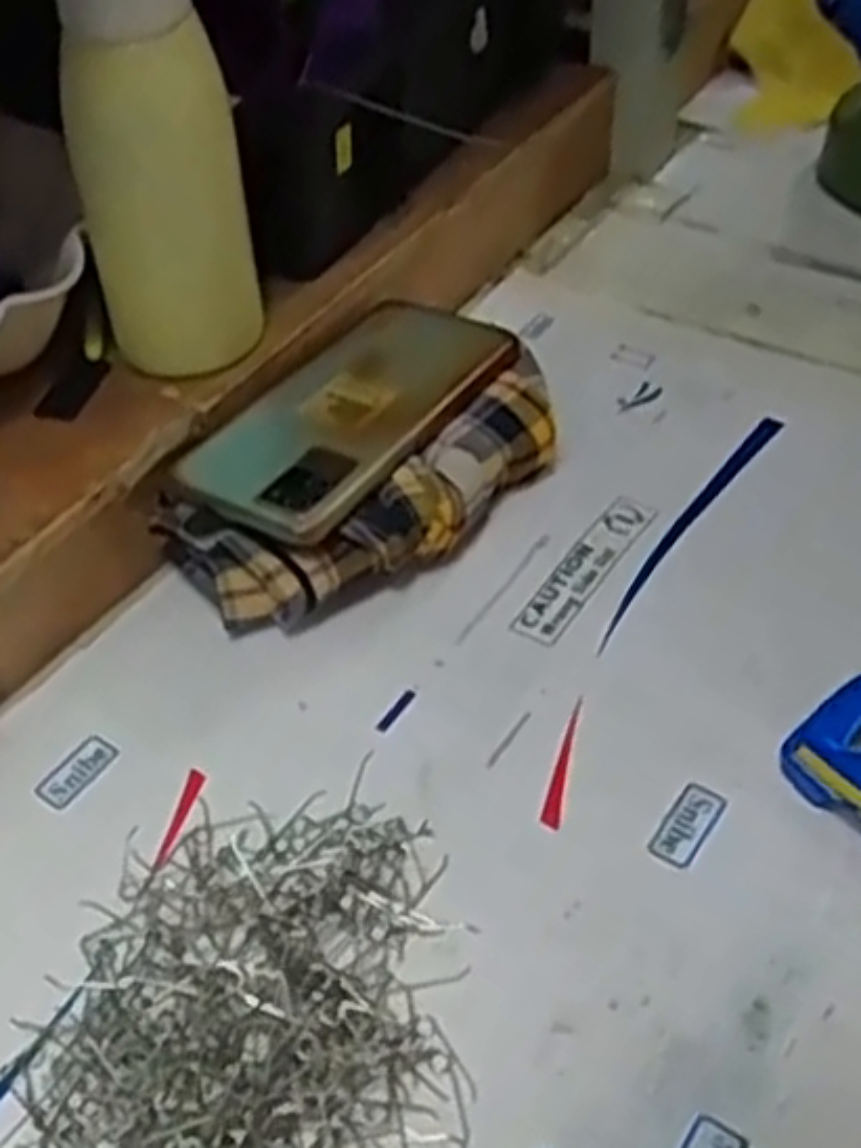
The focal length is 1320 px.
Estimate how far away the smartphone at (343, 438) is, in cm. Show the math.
Opposite edges: (227, 520), (484, 322)
True size parallel to the image plane ~ 13.7 cm
Apparent size = sqrt((484 - 227)**2 + (520 - 322)**2) = 324 px
Depth = focal length * true size / apparent size = 1320 * 13.7 / 324 = 55.8 cm
